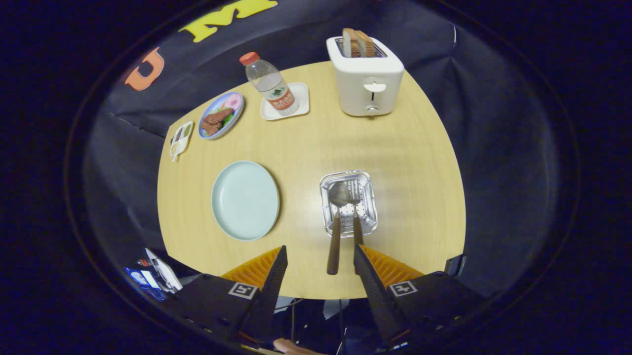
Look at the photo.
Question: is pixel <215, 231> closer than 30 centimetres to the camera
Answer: No

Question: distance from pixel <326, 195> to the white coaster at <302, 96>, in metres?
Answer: 0.325 metres

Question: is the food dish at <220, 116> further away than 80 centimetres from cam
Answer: No

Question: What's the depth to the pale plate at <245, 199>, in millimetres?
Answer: 355 millimetres

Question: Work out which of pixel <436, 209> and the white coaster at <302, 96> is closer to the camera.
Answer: Pixel <436, 209>

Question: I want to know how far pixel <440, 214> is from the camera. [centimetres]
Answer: 27.0 centimetres

